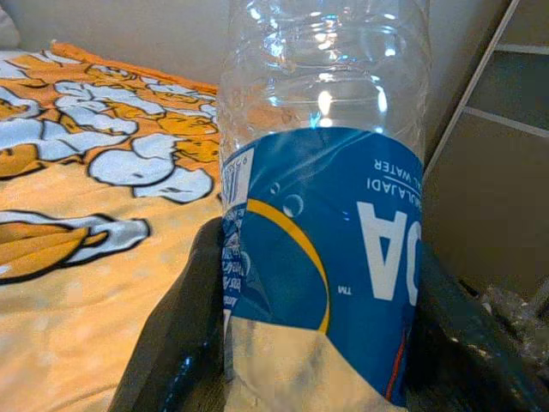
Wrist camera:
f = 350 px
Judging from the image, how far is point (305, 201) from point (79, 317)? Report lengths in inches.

approximately 10.8 inches

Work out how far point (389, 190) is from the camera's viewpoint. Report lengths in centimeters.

approximately 6.2 centimeters

